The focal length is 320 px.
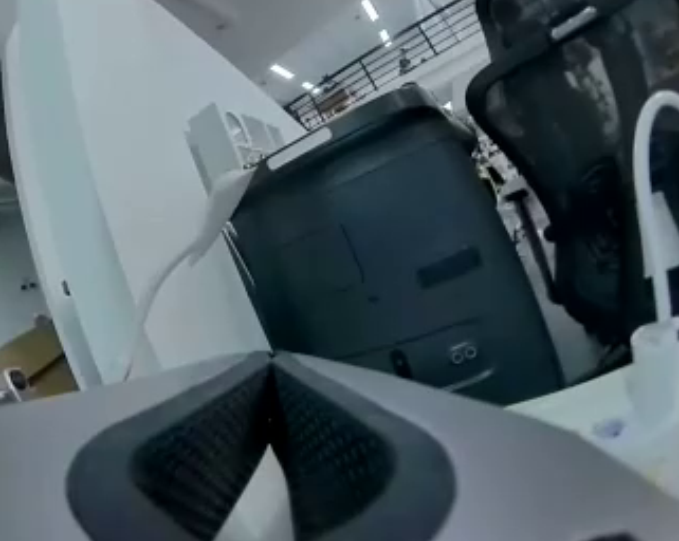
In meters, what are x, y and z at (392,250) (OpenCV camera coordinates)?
(0.094, -0.034, 0.579)

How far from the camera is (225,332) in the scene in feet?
1.739

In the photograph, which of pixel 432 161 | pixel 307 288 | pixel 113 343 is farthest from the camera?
pixel 307 288

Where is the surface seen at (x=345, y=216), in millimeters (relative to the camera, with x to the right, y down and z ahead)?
(13, -97, 583)

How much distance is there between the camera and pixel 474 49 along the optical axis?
4.067 m

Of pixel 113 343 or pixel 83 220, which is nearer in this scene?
pixel 83 220

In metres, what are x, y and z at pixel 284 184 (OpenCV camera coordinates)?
(-0.104, -0.165, 0.597)

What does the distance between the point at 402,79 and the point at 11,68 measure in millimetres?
5107

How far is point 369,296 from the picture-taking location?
606 millimetres

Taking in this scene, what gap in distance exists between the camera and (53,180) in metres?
0.402

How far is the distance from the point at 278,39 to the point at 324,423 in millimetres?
6196

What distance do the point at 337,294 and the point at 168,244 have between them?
322 millimetres

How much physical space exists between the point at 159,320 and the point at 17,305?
400.8 cm

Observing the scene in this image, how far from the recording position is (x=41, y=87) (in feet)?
1.192

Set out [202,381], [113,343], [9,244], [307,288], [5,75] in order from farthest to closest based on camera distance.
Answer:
[9,244]
[5,75]
[307,288]
[113,343]
[202,381]

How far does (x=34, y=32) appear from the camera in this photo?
1.113 feet

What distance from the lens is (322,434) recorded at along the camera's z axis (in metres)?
0.091

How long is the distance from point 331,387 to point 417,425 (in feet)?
0.088

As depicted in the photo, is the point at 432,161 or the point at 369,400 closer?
the point at 369,400

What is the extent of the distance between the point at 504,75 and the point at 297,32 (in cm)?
558.8

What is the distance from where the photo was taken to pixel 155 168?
47.1 centimetres

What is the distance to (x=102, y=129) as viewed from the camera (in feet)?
1.247

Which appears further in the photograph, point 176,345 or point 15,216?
point 15,216
